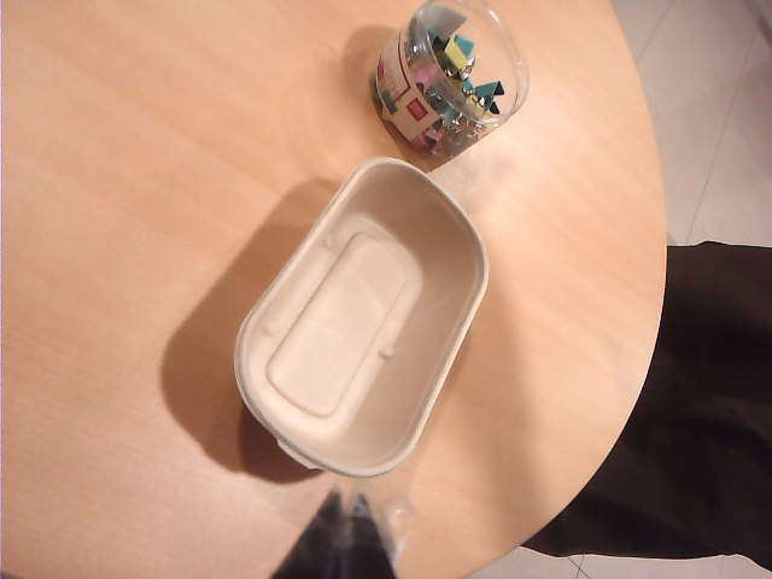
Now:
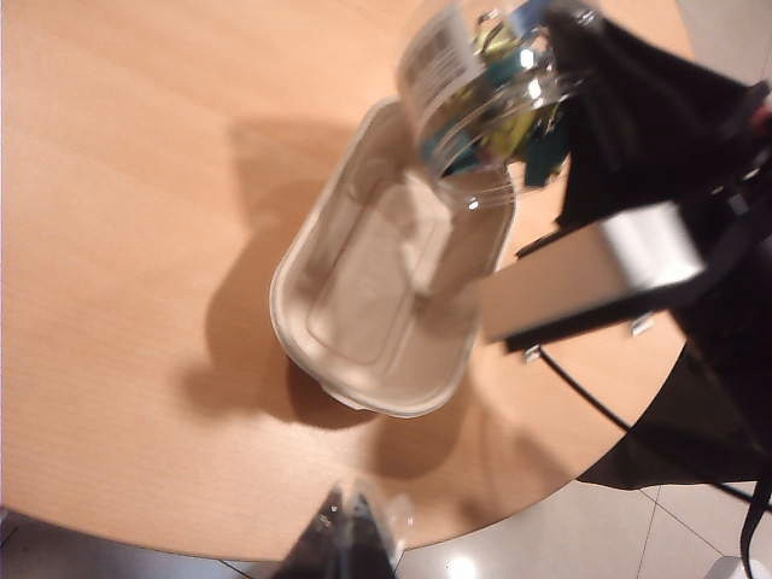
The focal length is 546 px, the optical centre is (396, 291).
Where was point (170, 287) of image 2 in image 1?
[131, 319]
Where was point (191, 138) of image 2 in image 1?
[174, 170]
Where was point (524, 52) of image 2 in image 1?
moved
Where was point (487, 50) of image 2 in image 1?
moved
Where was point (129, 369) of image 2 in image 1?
[75, 401]
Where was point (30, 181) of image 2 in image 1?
[1, 194]
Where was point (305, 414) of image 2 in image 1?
[253, 464]
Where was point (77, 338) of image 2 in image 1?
[25, 363]
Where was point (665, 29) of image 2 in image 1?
[633, 124]
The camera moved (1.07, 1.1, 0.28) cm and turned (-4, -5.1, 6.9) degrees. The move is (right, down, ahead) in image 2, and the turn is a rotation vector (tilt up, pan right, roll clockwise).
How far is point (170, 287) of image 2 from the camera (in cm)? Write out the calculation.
Same point in image 1: (131, 319)
Lens distortion: small
Without the rotation = (131, 319) rotated by (4, 5.1, -6.9) degrees = (192, 308)
Disparity in x = 192 - 170 = 22 px
Pixels from centre = 192 - 396 = -204 px
Depth = (focal length * move right - pixels from centre * move ahead) / disparity = (546 * 1.07 - (-204) * 0.28) / 22 = (584.22 - (-57.12)) / 22 = 641.34 / 22 = 29.2 cm
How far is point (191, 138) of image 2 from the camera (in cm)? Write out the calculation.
Same point in image 1: (174, 170)
Lens distortion: small
Without the rotation = (174, 170) rotated by (4, 5.1, -6.9) degrees = (211, 159)
Disparity in y = 159 - 138 = 21 px
Pixels from centre = 159 - 291 = -132 px
Depth = (focal length * move down - pixels from centre * move ahead) / disparity = (546 * 1.1 - (-132) * 0.28) / 21 = (600.6 - (-36.96)) / 21 = 637.56 / 21 = 30.4 cm
